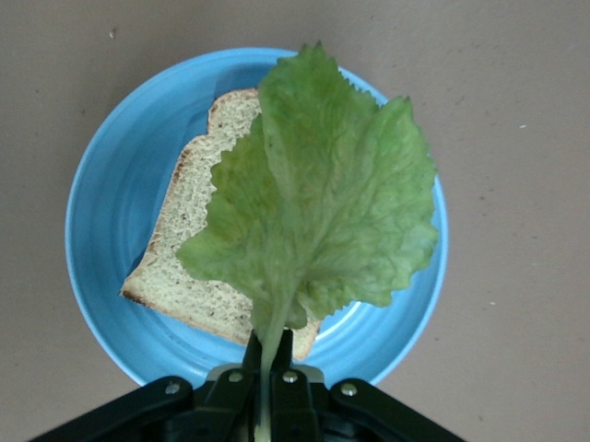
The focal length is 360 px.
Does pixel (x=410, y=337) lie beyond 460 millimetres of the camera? no
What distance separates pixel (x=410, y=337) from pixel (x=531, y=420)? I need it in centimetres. 11.9
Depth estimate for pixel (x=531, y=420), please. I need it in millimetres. 230
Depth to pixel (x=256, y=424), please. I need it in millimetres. 117
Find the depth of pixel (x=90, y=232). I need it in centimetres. 18.5
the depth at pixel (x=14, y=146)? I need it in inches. 7.8
